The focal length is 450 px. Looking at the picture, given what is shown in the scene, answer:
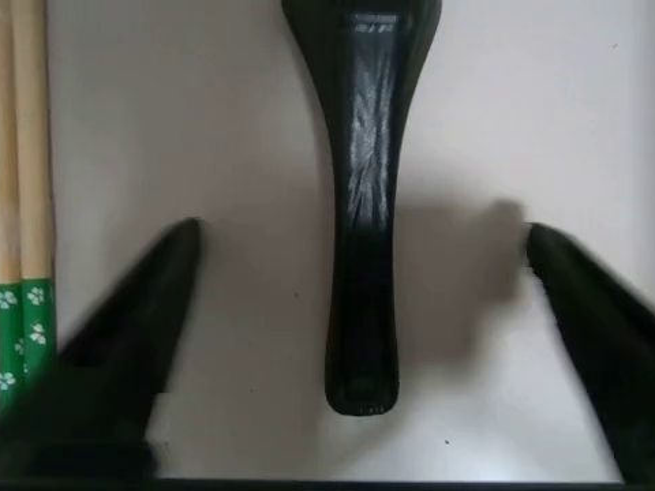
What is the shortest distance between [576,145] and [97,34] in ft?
0.509

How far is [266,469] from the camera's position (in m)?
0.150

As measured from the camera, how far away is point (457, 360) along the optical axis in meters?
0.148

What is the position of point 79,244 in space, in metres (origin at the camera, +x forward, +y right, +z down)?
(0.142, -0.079, 0.000)

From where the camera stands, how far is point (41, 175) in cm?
13.7

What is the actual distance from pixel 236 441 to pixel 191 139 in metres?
0.100

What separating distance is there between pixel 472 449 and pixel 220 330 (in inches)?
3.73

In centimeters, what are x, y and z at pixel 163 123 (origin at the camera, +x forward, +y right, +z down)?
(14.0, -5.2, -3.9)

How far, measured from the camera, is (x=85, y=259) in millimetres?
142

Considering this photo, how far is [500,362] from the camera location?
0.148m

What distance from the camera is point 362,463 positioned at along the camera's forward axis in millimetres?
151

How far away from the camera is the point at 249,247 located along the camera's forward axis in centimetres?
14.4

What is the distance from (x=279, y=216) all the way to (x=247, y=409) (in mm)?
65

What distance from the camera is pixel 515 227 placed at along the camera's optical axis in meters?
0.140
